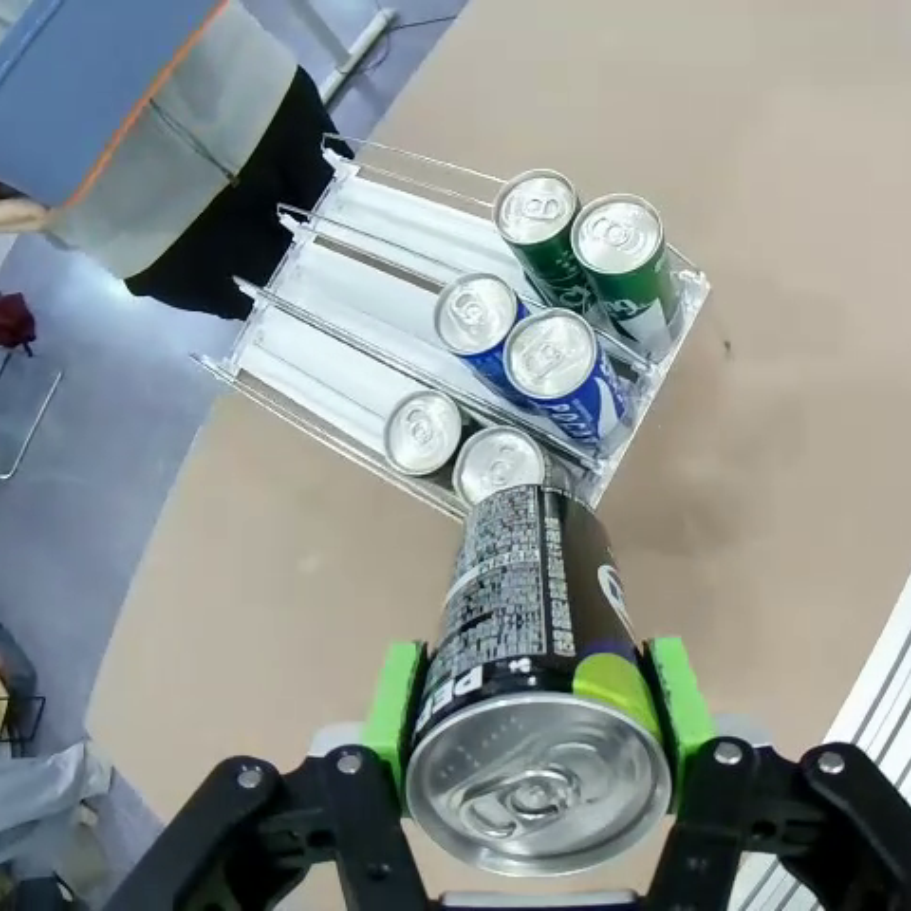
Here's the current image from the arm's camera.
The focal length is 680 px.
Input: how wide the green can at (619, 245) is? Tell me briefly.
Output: To fit around the green can at (619, 245), the fingers should spread 46mm.
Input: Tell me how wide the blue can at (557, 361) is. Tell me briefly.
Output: The width across the blue can at (557, 361) works out to 44mm.
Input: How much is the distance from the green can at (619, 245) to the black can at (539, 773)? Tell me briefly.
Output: The estimated distance from the black can at (539, 773) to the green can at (619, 245) is 311mm.
